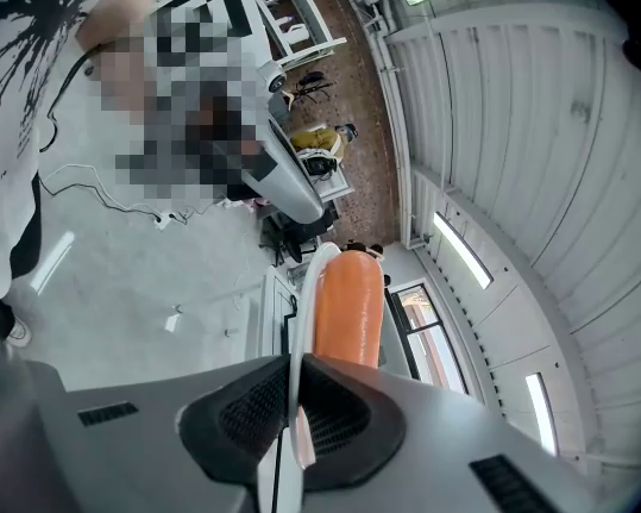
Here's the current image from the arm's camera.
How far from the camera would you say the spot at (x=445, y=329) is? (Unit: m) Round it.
3.0
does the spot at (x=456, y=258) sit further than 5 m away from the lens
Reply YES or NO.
NO
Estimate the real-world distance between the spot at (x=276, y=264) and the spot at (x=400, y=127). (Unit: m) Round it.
2.8
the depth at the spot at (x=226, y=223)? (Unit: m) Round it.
1.9
